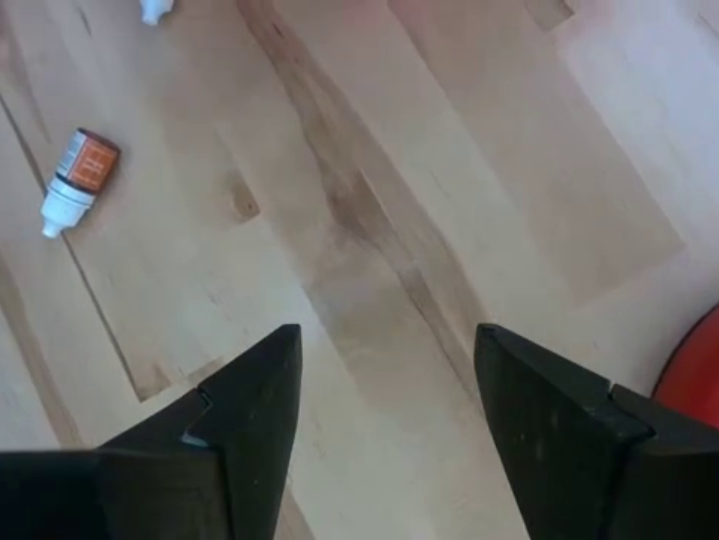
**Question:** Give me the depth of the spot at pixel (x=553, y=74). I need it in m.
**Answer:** 0.190 m

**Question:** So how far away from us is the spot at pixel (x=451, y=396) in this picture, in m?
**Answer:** 0.189 m

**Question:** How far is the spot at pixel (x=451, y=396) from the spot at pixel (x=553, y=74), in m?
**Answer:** 0.131 m

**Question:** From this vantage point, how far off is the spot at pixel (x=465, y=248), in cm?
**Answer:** 19.2 cm

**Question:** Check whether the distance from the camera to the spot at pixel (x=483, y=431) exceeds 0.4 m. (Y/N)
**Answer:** N

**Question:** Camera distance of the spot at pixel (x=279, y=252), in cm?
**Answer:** 20.4 cm

